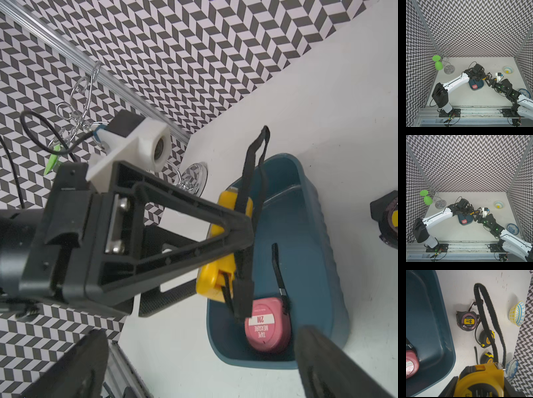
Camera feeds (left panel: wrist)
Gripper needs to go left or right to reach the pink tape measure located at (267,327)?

Should be right.

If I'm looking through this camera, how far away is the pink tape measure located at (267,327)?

264 millimeters.

